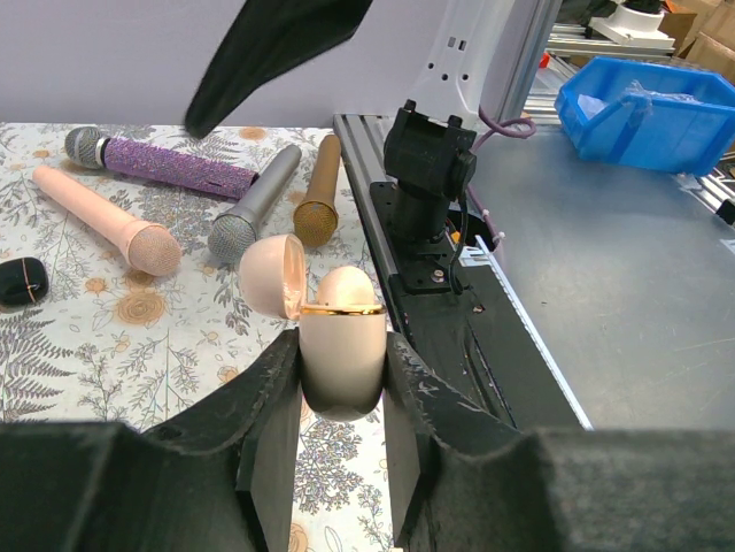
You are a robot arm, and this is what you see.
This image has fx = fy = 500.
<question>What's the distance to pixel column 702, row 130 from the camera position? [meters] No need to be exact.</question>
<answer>Looks like 0.75 meters.</answer>
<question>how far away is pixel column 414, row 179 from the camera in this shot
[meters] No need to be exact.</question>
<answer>It's roughly 0.50 meters from the lens.</answer>
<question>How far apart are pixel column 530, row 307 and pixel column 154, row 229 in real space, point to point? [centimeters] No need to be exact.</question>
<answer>Straight line: 39 centimeters.</answer>
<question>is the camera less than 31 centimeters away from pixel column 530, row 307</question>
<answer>no</answer>
